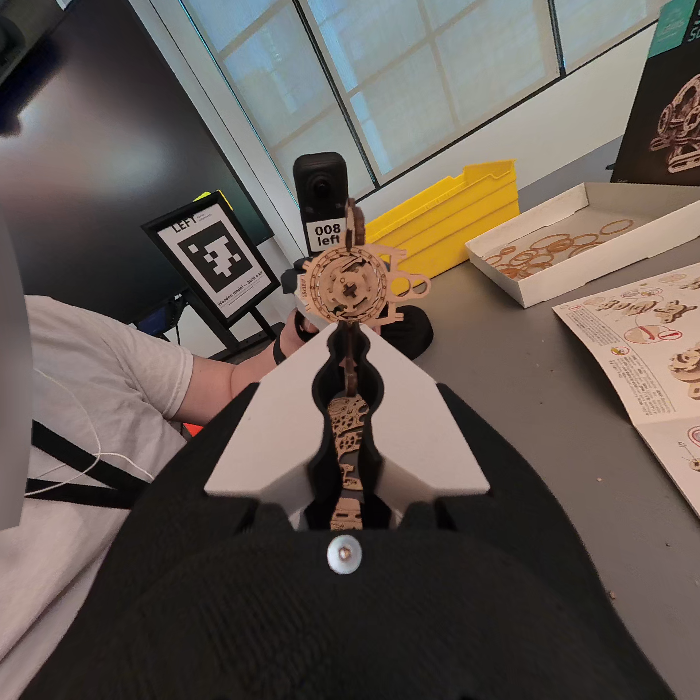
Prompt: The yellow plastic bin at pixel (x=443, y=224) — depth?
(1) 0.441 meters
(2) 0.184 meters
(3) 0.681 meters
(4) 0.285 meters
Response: (1) 0.441 meters

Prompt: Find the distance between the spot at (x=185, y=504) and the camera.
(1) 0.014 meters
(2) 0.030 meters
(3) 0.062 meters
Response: (3) 0.062 meters

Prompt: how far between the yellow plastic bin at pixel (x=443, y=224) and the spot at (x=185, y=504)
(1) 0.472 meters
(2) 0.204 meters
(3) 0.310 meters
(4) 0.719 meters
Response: (1) 0.472 meters

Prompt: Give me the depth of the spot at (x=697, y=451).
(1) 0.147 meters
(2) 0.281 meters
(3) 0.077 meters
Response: (1) 0.147 meters

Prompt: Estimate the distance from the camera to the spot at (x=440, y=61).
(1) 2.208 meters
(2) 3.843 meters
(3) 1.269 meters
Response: (1) 2.208 meters

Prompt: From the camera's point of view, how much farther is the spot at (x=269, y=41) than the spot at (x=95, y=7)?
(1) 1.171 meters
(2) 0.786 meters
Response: (1) 1.171 meters

